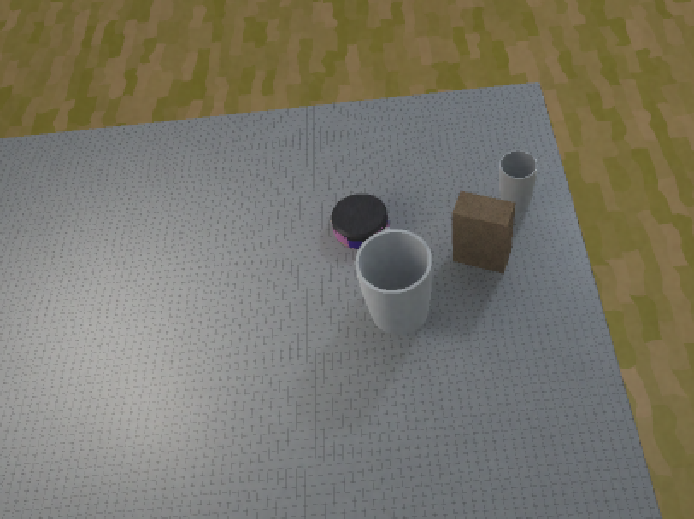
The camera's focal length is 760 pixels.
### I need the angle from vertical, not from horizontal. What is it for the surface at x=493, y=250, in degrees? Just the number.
0

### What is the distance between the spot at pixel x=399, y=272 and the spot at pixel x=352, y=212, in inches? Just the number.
5

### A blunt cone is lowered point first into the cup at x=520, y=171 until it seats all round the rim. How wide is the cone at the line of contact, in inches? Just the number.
2

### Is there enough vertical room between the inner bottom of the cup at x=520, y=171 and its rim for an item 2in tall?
Yes

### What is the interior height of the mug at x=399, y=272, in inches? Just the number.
5

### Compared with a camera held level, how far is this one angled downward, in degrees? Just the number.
55

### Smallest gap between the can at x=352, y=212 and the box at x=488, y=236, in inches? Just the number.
4

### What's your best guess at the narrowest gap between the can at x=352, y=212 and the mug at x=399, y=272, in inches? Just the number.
2

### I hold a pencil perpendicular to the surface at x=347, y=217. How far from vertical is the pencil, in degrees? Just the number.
0

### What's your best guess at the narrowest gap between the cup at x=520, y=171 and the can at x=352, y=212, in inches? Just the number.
7

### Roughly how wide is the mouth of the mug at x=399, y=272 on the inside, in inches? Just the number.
4

